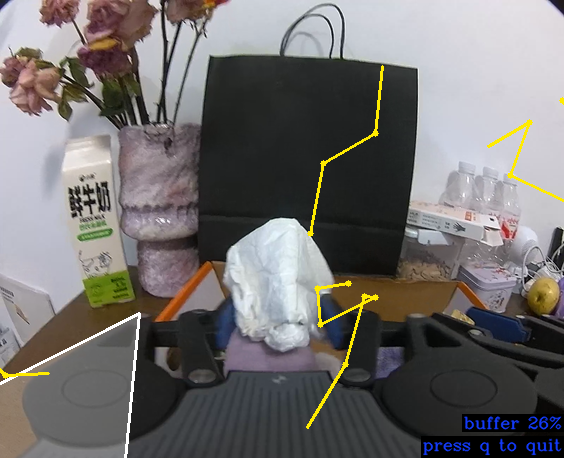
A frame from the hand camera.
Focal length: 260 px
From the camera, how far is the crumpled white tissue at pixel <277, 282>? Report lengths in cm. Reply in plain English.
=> About 12.2 cm from the camera.
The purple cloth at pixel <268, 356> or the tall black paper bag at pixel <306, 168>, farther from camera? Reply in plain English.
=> The tall black paper bag is farther.
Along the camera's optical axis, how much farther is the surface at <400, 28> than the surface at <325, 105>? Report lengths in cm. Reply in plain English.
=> 4.3 cm, approximately.
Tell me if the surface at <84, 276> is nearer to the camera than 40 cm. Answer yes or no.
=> Yes.
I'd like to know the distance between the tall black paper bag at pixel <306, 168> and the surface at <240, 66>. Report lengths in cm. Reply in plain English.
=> About 14.6 cm apart.
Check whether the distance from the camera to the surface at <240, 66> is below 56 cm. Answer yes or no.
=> Yes.
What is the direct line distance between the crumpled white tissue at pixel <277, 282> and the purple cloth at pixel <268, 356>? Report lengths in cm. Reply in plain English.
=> approx 3.5 cm
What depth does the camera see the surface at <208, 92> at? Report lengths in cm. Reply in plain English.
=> Estimated at 26.5 cm.
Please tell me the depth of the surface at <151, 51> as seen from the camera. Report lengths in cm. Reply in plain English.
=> 33.6 cm, roughly.
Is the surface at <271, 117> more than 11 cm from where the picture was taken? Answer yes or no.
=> Yes.
